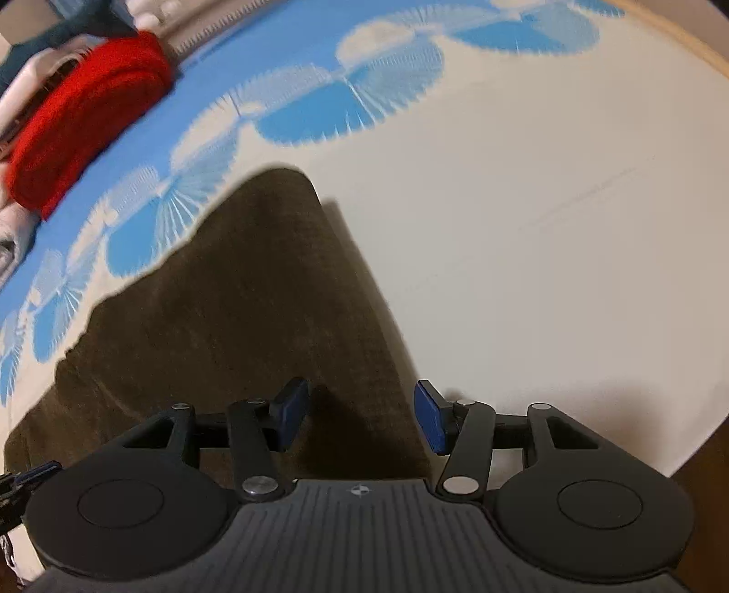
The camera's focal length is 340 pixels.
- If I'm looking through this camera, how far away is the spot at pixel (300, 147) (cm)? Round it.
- I'd say 35 cm.
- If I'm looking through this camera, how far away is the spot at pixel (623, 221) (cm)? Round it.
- I'd say 20 cm.
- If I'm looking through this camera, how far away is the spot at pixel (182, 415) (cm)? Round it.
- I'd say 8 cm.
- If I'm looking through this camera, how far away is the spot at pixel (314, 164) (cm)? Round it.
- I'd say 32 cm.
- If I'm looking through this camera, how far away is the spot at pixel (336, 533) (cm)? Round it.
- I'd say 5 cm.
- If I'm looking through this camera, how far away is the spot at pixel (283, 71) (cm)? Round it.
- I'd say 46 cm.
